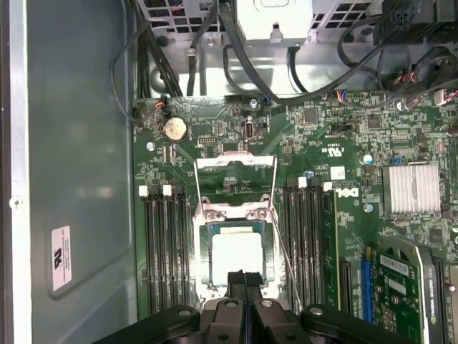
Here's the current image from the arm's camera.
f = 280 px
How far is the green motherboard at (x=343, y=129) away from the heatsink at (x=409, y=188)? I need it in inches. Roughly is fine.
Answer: 3 in
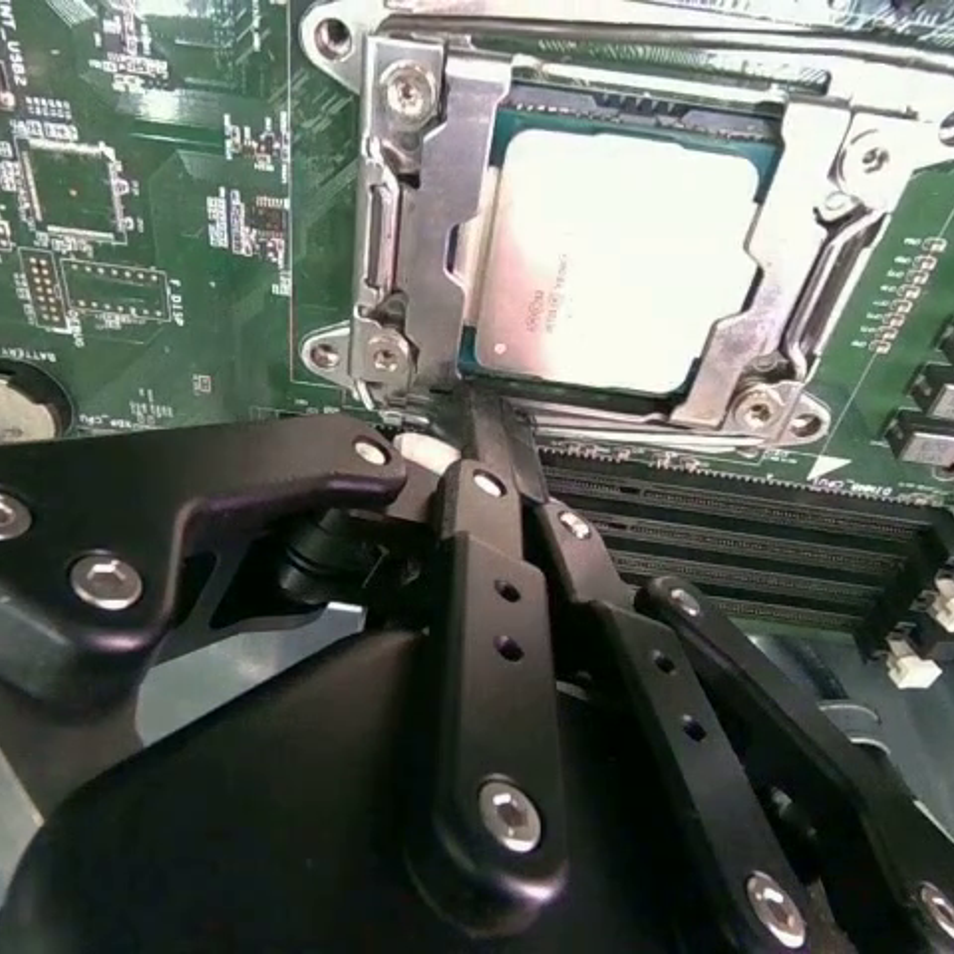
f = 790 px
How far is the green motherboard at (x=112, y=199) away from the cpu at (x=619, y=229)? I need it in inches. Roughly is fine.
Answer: 3 in
